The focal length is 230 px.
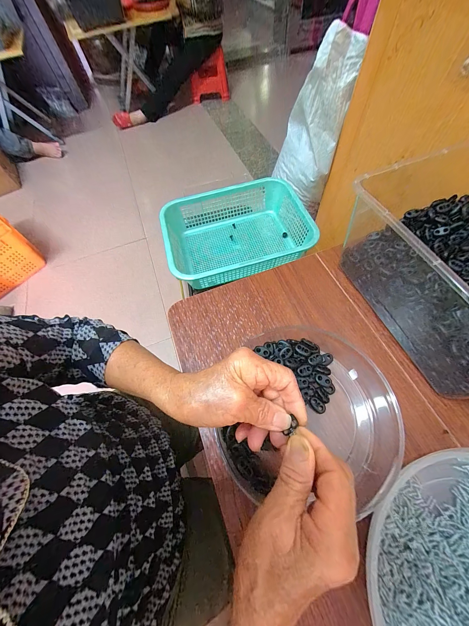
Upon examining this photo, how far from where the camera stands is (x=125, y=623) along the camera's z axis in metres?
0.215

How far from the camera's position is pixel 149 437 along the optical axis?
330 mm

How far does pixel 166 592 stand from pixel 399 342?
44.3 centimetres

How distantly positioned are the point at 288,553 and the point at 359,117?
2.978 ft

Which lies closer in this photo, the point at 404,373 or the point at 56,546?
the point at 56,546

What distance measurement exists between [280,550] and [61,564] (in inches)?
6.52

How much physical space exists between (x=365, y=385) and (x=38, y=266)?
150.2 centimetres

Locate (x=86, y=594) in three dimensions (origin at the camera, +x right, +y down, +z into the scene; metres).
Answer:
(-0.108, 0.205, 0.168)

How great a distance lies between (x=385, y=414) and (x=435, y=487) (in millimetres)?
76

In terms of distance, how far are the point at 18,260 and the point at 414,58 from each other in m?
1.575

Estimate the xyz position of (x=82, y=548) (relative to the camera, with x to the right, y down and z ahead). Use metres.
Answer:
(-0.121, 0.187, 0.183)

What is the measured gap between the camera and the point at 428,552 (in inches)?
8.22

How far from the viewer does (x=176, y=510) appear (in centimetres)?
30.5

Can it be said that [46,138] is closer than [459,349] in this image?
No

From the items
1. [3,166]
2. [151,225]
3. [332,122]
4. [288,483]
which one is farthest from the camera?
[3,166]

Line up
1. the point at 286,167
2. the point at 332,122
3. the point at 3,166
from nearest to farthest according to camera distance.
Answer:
the point at 332,122 → the point at 286,167 → the point at 3,166

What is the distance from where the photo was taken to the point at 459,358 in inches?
10.18

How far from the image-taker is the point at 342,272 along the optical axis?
1.295ft

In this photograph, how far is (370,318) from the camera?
0.364m

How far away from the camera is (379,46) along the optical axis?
529 millimetres

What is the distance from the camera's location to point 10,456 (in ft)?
0.553

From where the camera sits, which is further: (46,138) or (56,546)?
(46,138)

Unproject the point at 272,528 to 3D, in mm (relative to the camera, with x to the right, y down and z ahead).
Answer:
(24, 136, 146)
